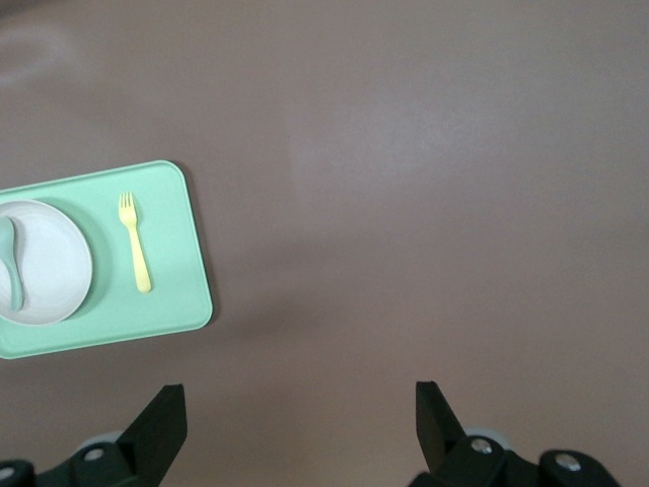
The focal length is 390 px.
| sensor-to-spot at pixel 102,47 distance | 22.6 inches |
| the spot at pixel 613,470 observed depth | 25.1 inches |
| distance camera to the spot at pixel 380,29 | 22.0 inches |
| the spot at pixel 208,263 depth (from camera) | 24.2 inches |
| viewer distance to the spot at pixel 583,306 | 23.7 inches |
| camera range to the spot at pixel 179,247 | 23.9 inches |
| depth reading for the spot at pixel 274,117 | 22.8 inches |
